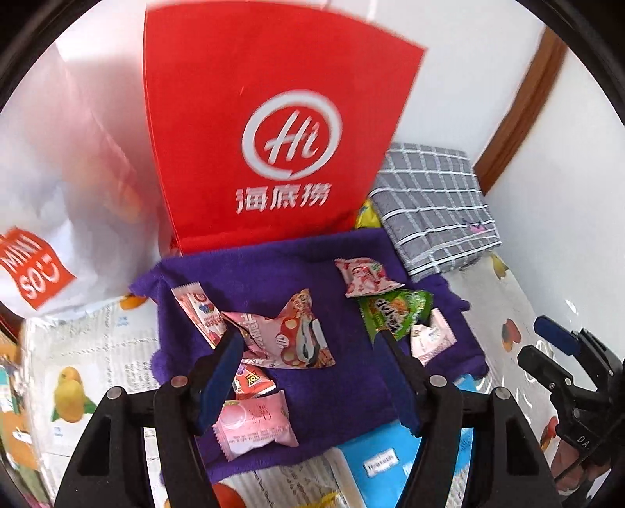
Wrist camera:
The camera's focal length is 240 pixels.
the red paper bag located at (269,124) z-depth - 0.156 m
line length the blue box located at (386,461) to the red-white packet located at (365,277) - 0.195 m
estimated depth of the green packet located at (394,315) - 0.241 m
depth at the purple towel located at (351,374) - 0.224 m
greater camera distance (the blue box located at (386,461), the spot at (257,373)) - the spot at (257,373)
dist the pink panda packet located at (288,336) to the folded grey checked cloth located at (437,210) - 0.312 m
